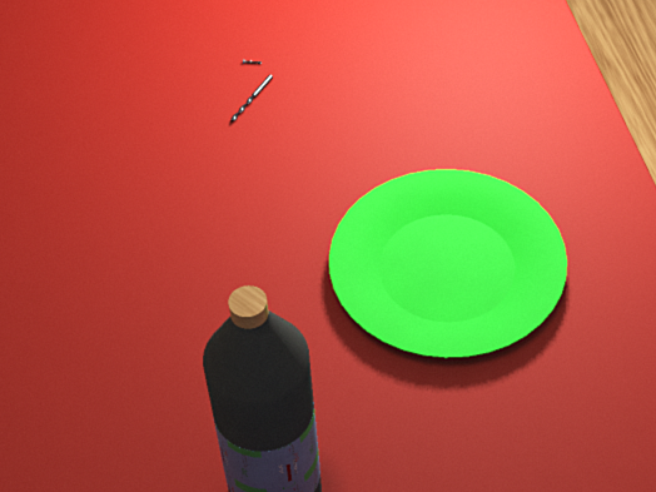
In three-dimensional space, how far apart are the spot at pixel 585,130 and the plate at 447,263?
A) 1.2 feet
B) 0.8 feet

B

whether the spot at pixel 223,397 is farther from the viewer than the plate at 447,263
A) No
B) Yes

A

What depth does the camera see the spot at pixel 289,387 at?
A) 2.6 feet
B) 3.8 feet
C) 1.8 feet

B

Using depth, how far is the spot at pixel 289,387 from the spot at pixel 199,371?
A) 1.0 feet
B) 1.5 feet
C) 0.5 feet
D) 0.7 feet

A

